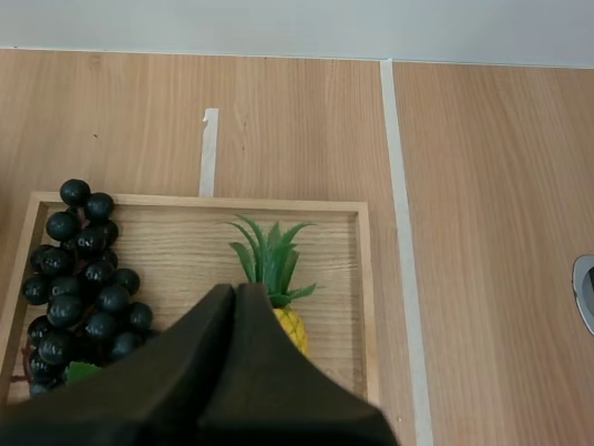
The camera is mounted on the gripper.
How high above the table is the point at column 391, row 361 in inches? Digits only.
0.0

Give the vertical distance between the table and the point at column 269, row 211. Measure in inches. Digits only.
0.7

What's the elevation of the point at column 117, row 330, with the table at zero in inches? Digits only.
1.9

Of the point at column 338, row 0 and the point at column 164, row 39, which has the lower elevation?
point at column 164, row 39

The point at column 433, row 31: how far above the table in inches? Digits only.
1.7

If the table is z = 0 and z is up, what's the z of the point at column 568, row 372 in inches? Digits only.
0.0

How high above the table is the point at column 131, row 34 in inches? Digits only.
0.9

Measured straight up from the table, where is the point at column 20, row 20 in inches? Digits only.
1.5

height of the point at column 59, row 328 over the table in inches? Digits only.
2.4

